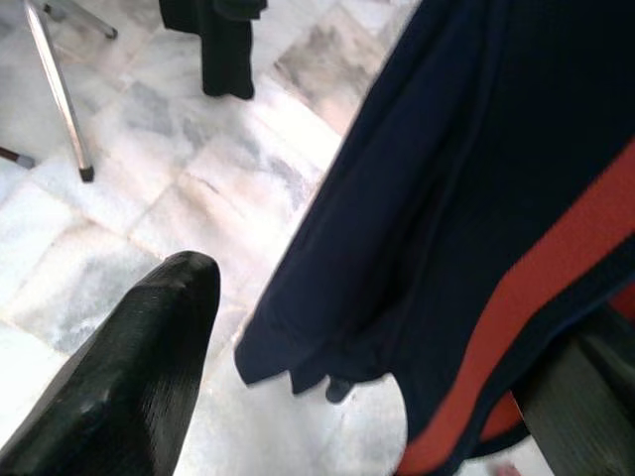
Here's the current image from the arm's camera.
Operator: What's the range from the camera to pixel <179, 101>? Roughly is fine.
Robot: 98cm
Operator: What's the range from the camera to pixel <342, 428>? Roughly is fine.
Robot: 78cm
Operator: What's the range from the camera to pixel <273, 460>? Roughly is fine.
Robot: 74cm
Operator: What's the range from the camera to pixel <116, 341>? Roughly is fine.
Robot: 6cm
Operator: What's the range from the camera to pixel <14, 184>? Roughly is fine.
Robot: 85cm
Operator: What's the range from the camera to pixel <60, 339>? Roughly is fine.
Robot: 76cm
